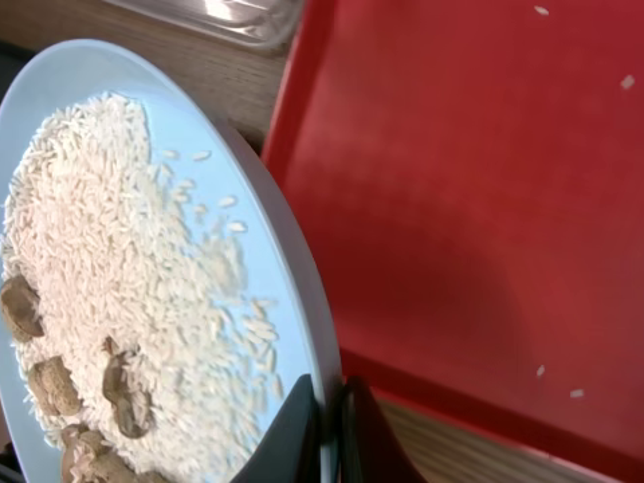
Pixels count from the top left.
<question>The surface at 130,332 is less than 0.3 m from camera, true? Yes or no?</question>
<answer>Yes.</answer>
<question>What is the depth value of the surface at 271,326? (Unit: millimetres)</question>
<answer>112 mm.</answer>
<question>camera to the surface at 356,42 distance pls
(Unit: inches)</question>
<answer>9.7 in.</answer>
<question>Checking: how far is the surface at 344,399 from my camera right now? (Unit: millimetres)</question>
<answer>82 mm.</answer>
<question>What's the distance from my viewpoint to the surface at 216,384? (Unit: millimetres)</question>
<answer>123 mm.</answer>
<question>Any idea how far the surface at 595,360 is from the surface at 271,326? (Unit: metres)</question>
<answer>0.223 m.</answer>
